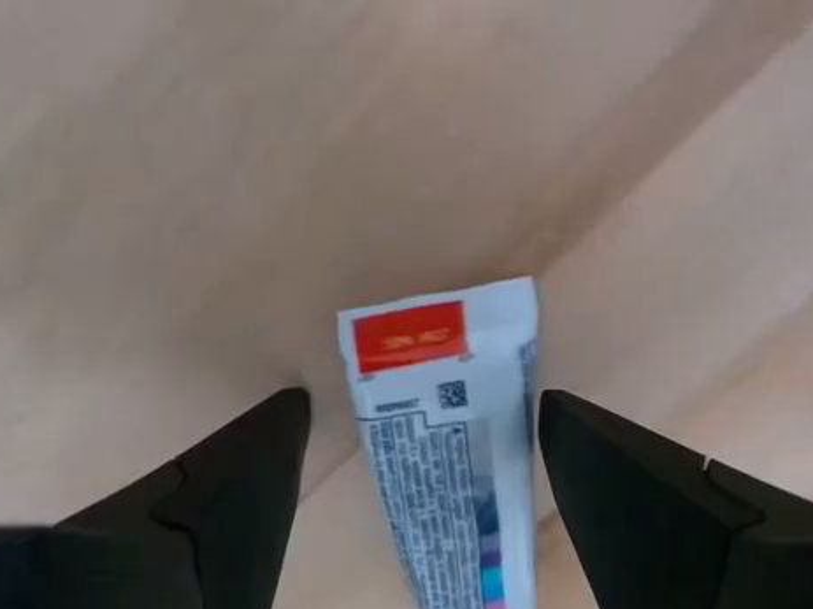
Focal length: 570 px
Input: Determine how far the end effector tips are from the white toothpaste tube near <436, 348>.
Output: 2.1 centimeters
